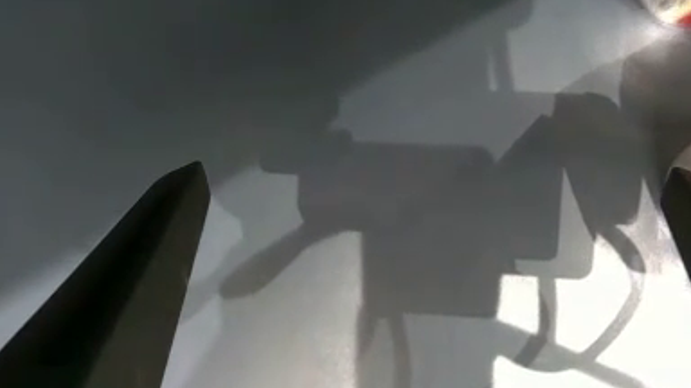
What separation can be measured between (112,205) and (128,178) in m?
0.011

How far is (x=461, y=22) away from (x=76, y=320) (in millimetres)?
131

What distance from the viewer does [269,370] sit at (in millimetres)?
196

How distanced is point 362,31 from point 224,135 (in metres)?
0.055

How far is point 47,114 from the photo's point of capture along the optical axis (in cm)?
20.3

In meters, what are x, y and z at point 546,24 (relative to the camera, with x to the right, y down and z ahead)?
(0.058, -0.049, 0.168)

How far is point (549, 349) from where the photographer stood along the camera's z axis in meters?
0.177

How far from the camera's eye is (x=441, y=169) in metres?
0.179

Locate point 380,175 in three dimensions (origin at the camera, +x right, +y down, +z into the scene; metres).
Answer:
(0.011, -0.005, 0.183)

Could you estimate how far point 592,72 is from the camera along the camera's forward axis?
166 mm

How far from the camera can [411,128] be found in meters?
0.179

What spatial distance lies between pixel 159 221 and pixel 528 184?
11.0 centimetres

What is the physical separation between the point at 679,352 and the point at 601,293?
29 millimetres

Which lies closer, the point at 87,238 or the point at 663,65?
the point at 663,65

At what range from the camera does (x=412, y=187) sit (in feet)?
0.595

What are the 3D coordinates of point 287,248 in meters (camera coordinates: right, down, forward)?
(-0.019, 0.018, 0.191)

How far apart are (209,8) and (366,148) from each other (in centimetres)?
6.5

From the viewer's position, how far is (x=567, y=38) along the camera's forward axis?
0.547ft

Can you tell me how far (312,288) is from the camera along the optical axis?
0.191 m
